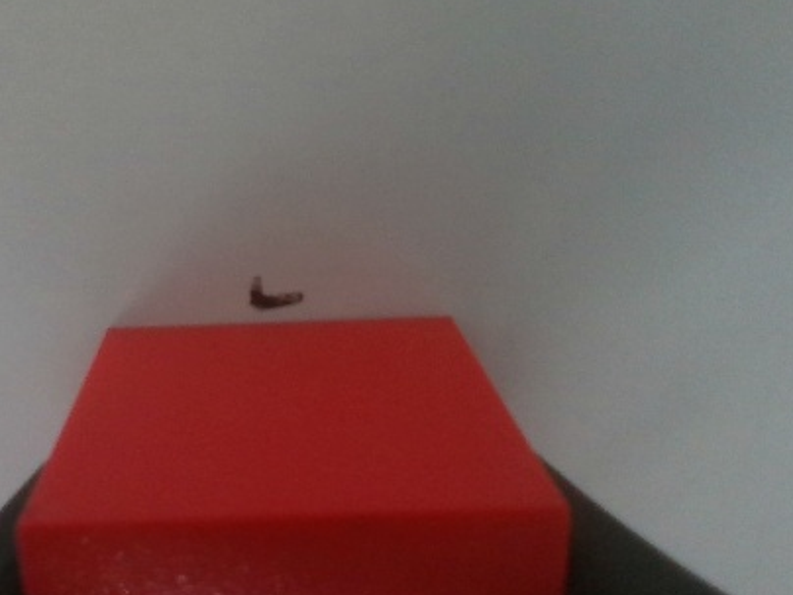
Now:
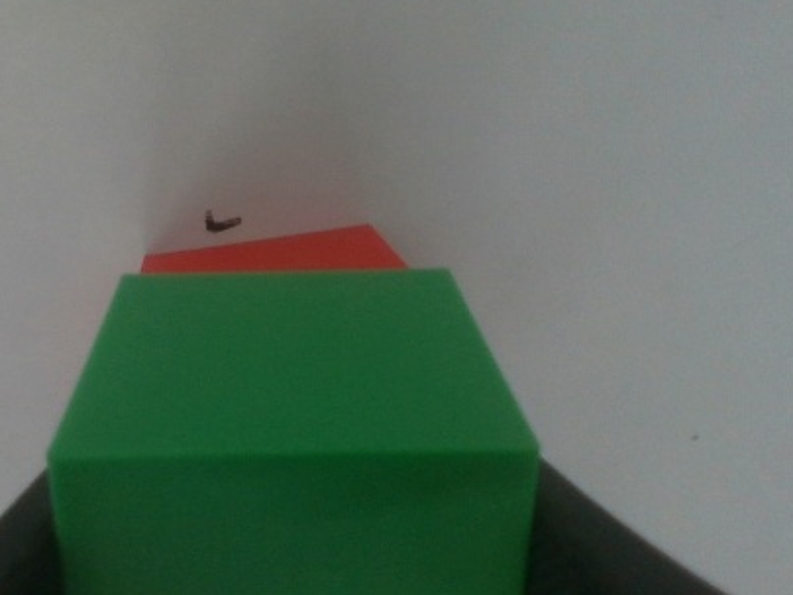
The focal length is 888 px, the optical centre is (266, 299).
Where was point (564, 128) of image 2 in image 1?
[791, 220]
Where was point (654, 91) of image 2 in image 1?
out of view
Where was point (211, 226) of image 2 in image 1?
[256, 300]
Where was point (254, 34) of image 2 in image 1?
[370, 15]
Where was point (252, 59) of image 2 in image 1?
[360, 54]
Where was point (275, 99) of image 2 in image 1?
[385, 119]
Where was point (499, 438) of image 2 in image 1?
on the gripper
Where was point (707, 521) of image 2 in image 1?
out of view
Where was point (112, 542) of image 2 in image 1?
moved
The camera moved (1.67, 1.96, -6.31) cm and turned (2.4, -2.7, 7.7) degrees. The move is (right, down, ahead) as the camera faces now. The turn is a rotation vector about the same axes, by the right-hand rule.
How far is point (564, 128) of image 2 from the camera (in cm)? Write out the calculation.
Match in image 1: (791, 220)
Lens distortion: small
Corrected for the turn = (791, 220) rotated by (-2.4, 2.7, -7.7) degrees = (833, 181)
Parallax in x = 833 - 564 = 269 px
Pixels from centre = 833 - 266 = 567 px
Depth = (focal length * move right - pixels from centre * move ahead) / parallax = (888 * 1.67 - 567 * (-6.31)) / 269 = (1482.96 - (-3577.77)) / 269 = 5060.73 / 269 = 18.8 cm
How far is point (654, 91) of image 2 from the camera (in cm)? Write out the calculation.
Match in image 1: out of view, so can't triangulate
Estimated depth ~ 18.8 cm
